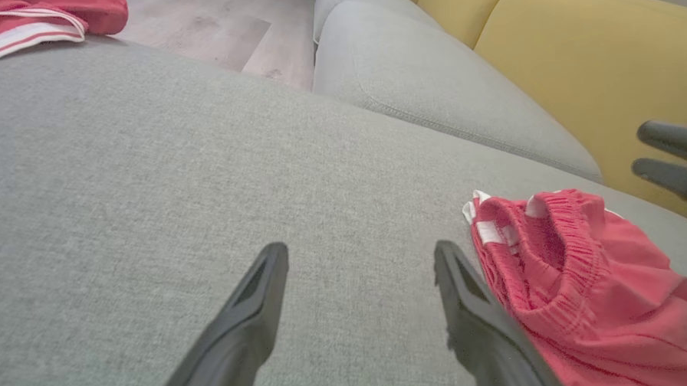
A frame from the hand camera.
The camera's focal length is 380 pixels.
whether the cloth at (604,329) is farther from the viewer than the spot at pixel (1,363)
Yes.

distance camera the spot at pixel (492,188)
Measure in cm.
33.6 cm.

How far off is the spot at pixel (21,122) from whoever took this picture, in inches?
8.8 in.

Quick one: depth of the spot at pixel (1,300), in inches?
5.5 in.

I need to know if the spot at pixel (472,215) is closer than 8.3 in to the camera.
No.

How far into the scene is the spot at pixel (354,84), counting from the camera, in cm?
68.4 cm.

